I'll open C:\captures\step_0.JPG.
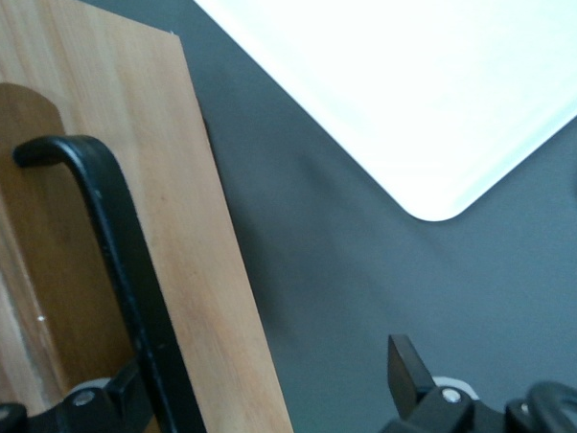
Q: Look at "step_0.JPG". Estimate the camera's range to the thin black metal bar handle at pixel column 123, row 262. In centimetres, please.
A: 11.3
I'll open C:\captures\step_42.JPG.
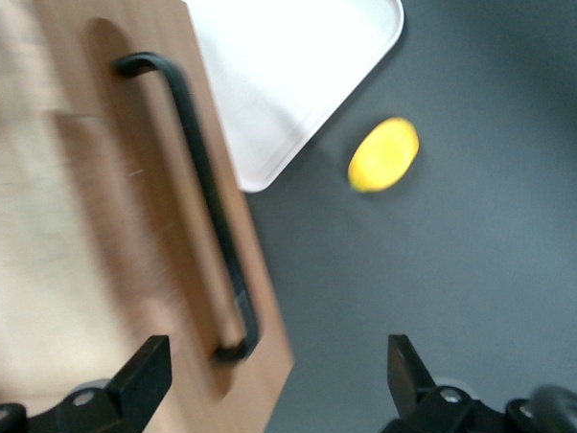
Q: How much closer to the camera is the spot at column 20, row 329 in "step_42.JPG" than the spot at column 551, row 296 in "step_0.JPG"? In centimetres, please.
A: 7.7
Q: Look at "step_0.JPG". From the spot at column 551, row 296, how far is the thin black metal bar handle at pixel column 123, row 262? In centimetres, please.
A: 33.3
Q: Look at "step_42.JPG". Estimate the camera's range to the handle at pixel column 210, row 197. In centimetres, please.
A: 20.9
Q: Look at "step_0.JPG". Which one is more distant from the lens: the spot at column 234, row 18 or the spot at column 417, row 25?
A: spot at column 234, row 18
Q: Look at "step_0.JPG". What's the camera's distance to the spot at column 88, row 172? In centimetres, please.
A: 11.2
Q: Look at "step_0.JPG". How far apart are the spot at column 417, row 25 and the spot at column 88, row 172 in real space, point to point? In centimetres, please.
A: 28.6
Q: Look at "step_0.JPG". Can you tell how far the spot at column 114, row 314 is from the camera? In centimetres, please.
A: 15.0
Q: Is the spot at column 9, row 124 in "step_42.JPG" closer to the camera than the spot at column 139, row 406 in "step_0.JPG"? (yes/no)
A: no
